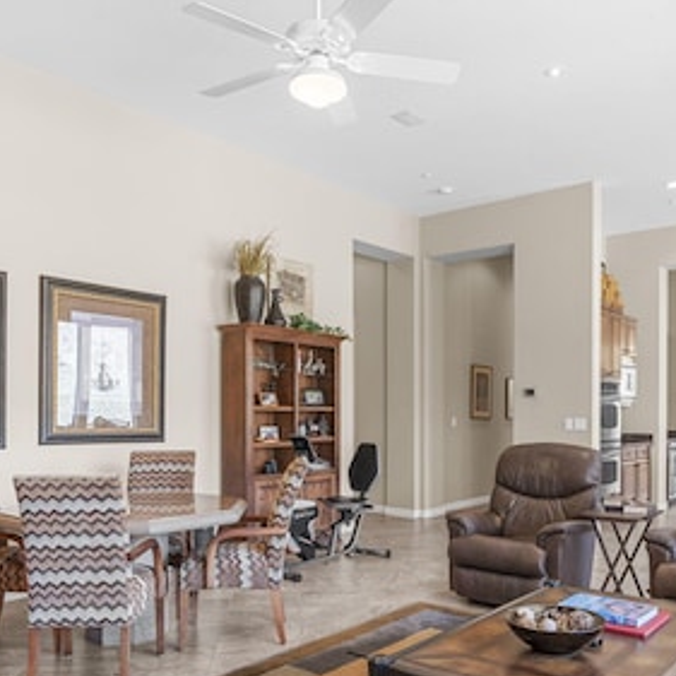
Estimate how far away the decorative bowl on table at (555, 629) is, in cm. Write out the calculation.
Opposite edges: (507, 623), (603, 629)
True span: about 32.2 cm
Span in pixels = sqrt((603 - 507)^2 + (629 - 623)^2) = 96 px
Focal length: about 710 px
Depth = focal length * true span / span in pixels = 710 * 32.2 / 96 = 238.1 cm
